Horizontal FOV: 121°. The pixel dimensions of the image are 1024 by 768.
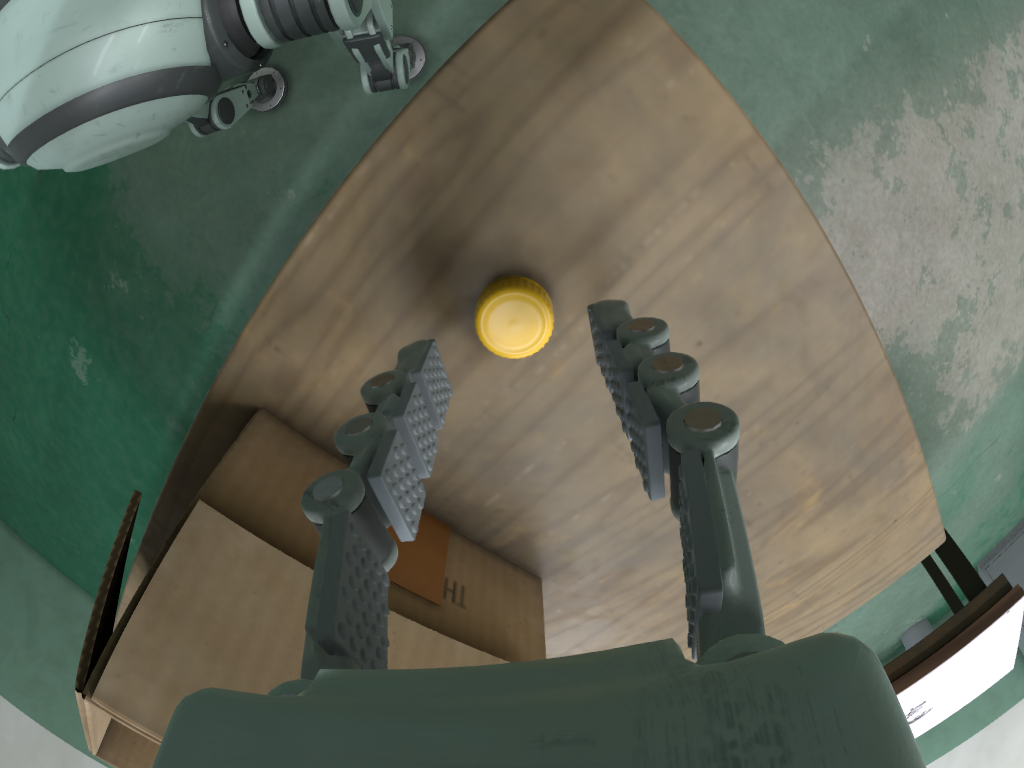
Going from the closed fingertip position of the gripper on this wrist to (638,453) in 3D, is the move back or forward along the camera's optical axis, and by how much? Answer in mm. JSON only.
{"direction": "back", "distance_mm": 44}

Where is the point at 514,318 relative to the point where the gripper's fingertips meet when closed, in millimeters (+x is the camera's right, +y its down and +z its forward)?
(-1, -22, 35)

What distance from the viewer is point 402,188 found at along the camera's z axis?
17.1cm

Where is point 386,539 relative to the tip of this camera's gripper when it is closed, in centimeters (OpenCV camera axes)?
(-3.1, 3.8, -4.4)

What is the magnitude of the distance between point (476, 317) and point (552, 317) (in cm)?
2.9

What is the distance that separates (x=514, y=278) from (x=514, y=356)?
0.101 ft

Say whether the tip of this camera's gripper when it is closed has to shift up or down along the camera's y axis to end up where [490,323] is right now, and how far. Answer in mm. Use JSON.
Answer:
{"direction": "up", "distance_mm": 21}

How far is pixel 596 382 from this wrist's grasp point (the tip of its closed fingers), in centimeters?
7.3

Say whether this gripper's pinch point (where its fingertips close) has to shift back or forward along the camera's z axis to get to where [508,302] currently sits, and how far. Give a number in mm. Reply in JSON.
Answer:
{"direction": "forward", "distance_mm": 32}

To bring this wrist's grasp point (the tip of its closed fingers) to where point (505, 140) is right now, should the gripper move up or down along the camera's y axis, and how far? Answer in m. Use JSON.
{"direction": "up", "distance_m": 0.087}

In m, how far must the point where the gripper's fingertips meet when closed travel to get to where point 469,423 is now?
0.080

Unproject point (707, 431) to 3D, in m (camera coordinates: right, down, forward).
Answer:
(0.037, 0.009, 0.086)

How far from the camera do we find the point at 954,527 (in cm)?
144.4

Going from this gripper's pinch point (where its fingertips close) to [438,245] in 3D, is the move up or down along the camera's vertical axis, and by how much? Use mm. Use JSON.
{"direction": "up", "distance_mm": 51}

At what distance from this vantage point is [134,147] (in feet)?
0.918

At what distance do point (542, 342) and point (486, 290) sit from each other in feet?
0.099

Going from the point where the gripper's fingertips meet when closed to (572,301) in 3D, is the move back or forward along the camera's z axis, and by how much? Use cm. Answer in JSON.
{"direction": "forward", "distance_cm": 4.5}

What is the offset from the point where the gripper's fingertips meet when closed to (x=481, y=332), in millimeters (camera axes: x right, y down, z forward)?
(-14, -17, 37)

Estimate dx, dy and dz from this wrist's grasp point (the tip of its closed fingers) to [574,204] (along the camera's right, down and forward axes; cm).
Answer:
(2.2, -6.6, 2.5)

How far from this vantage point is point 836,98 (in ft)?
2.435
